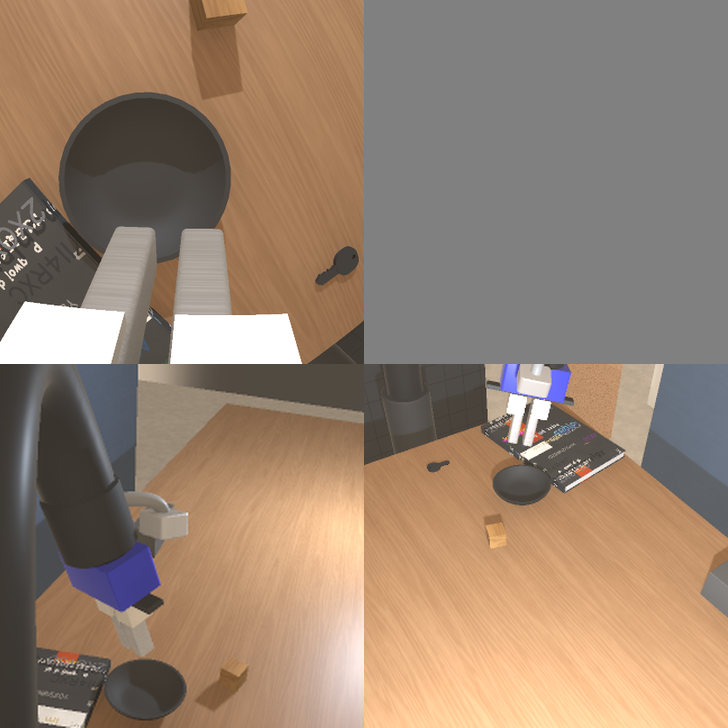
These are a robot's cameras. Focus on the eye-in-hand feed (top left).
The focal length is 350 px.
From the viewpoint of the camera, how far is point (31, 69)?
0.590 ft

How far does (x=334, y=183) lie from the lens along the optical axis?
0.723ft

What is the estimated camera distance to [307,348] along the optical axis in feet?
0.777

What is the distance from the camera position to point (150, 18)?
0.187m

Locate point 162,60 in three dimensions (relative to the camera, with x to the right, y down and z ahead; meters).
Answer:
(-0.012, -0.070, 0.192)

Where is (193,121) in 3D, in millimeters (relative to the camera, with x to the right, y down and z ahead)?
(6, -32, 182)

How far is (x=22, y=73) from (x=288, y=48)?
0.164m

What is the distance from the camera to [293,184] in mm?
215

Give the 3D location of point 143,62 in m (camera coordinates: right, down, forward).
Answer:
(-0.023, -0.069, 0.190)

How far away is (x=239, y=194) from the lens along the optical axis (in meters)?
0.210

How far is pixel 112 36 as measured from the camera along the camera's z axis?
0.607 feet

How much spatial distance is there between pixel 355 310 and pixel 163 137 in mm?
202

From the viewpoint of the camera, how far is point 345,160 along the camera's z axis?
22.0cm

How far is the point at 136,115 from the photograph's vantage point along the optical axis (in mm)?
184
